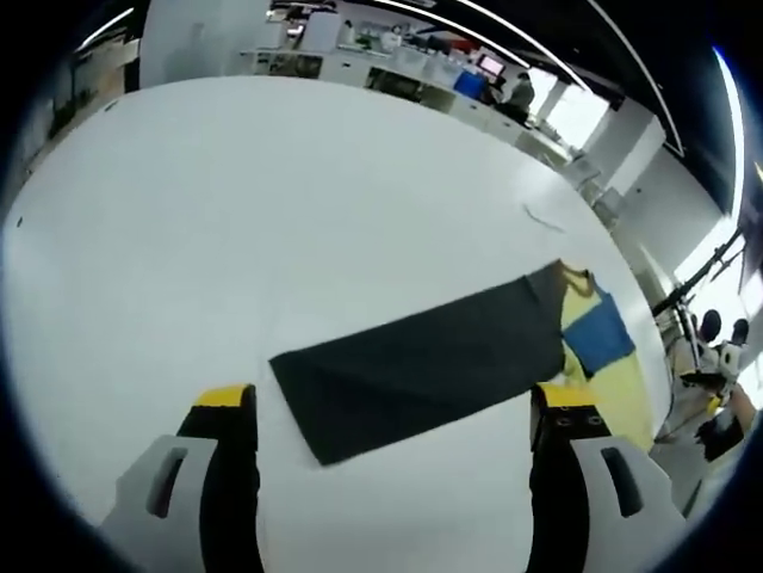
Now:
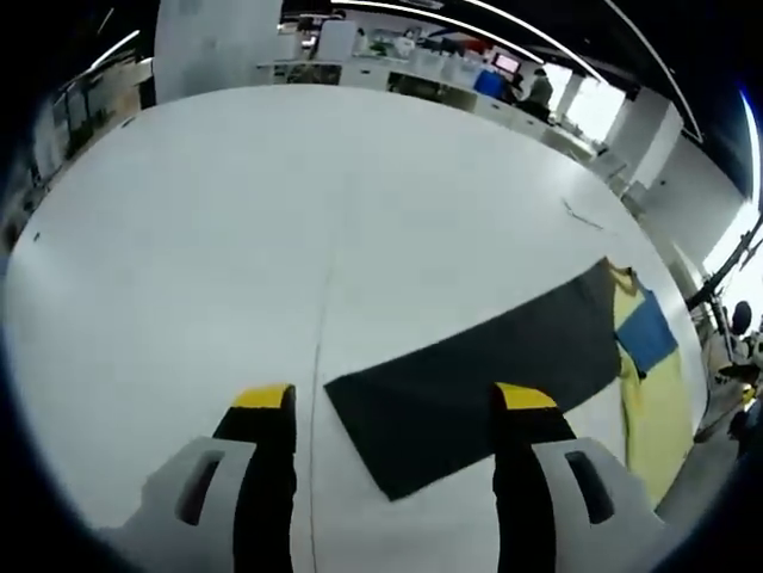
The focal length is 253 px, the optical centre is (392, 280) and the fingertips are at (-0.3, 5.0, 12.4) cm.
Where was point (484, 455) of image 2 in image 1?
[413, 433]
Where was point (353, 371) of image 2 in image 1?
[297, 349]
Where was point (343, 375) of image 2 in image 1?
[287, 351]
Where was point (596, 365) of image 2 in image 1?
[537, 361]
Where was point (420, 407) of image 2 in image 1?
[353, 384]
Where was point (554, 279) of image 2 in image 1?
[502, 277]
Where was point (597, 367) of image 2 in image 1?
[538, 362]
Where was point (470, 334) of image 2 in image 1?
[408, 322]
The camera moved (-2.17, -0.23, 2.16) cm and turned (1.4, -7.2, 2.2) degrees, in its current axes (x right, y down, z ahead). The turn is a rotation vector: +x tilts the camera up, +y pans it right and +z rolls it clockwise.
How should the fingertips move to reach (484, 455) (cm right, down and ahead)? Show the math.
In image 1: (413, 433)
Lens distortion: too large to triangulate
Depth by eye ≈ 13.2 cm
Right of the camera ≈ 6.2 cm
Down from the camera ≈ 11.8 cm
From the fingertips = (right, down, depth) - fingertips = (6.2, 11.8, 13.2) - (-0.3, 5.0, 12.4) = (6.5, 6.8, 0.8) cm
Between the fingers? no
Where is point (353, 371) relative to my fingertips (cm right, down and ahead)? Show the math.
In image 1: (297, 349)
Lens distortion: too large to triangulate
Depth by eye ≈ 15.6 cm
Right of the camera ≈ -2.5 cm
Down from the camera ≈ 5.9 cm
From the fingertips = (right, down, depth) - fingertips = (-2.5, 5.9, 15.6) - (-0.3, 5.0, 12.4) = (-2.2, 0.9, 3.2) cm
Between the fingers? no
